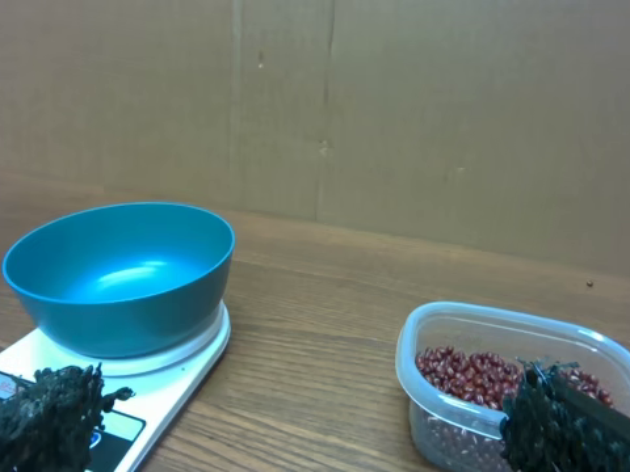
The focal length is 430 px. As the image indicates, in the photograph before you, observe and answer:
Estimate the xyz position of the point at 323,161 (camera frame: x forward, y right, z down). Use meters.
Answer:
(0.622, 0.012, -0.108)

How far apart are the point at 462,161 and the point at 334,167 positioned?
17.7 centimetres

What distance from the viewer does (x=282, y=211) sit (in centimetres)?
66.9

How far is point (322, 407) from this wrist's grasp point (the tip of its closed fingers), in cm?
25.5

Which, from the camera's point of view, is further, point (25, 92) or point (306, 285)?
point (25, 92)

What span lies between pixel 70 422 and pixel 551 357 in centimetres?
34.1

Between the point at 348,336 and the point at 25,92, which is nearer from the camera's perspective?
the point at 348,336

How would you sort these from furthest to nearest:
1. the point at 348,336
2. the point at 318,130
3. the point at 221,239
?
1. the point at 318,130
2. the point at 348,336
3. the point at 221,239

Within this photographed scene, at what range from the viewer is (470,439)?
25.3 centimetres

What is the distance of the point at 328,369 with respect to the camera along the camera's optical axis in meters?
0.37

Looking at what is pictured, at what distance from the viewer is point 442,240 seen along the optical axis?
0.62 meters

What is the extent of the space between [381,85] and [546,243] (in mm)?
309

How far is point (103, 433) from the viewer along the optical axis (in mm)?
272

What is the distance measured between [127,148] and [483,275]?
584mm

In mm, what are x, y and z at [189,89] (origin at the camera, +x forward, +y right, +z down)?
(636, -189, -221)

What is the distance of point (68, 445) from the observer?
0.271 ft

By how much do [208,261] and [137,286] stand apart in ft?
0.24

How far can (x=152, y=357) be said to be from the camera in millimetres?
310

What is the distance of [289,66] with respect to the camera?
1.919 feet

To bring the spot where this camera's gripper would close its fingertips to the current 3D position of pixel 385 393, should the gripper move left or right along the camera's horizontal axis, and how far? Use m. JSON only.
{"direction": "right", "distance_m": 0.058}

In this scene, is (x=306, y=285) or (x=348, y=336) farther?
(x=306, y=285)

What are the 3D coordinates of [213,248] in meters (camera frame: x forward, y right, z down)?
(0.386, -0.093, 0.011)

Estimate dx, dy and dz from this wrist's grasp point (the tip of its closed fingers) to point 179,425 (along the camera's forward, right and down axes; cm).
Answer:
(21.1, -9.7, 10.3)

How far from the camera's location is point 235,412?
0.32m

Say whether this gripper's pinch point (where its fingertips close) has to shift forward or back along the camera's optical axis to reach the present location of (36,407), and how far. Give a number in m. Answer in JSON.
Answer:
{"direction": "back", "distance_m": 0.023}

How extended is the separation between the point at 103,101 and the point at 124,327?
540 millimetres

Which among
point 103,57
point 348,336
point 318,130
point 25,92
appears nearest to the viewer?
point 348,336
